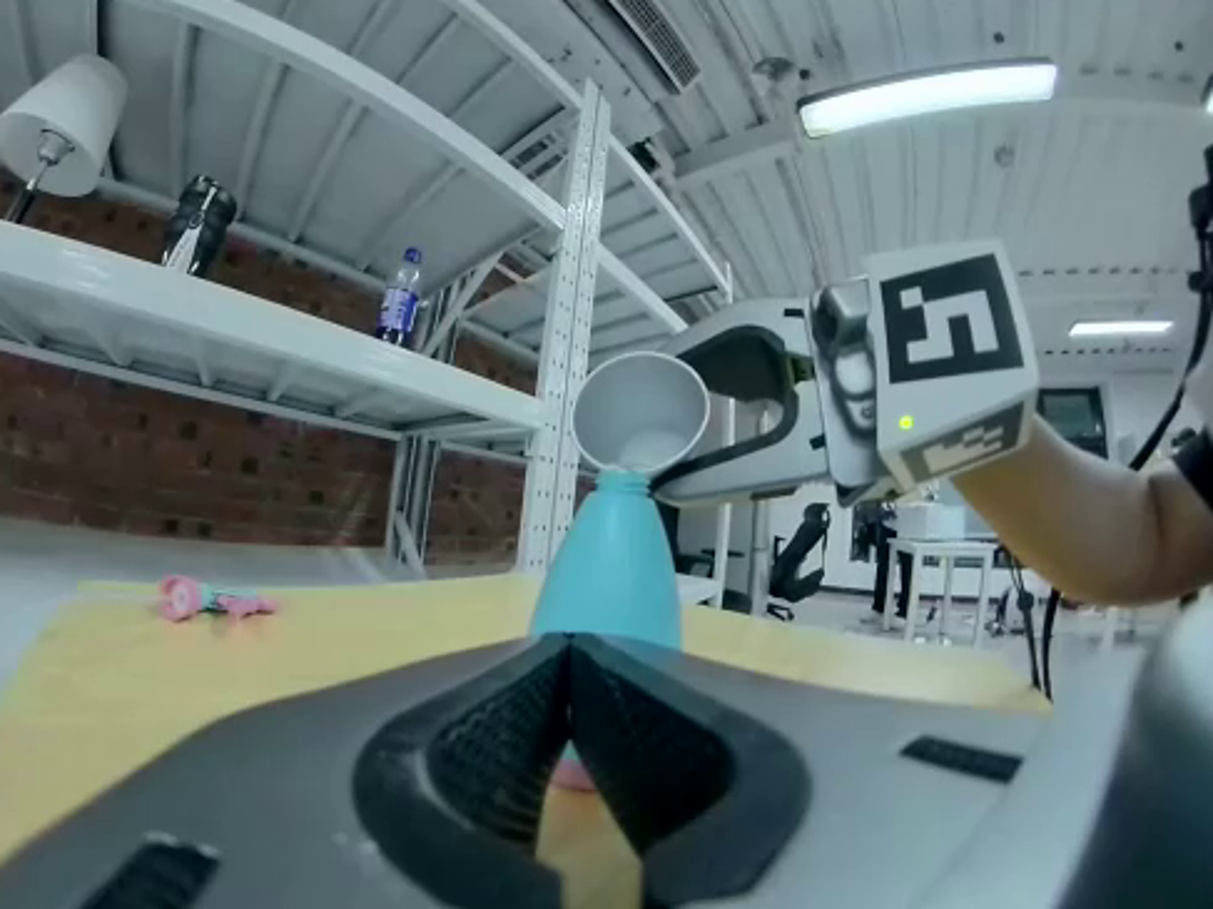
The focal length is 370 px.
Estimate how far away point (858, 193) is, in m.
1.77
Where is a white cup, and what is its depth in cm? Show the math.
Pixel: (643, 404)
Opposite edges: (579, 400), (706, 425)
Apparent size = √((706 - 579)² + (425 - 400)²) = 129 px
Actual size ≈ 7.3 cm
Distance from the camera = focal length · actual size / apparent size = 370 · 7.3 / 129 = 20.9 cm
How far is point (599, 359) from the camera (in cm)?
146.9
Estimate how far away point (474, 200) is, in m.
0.68
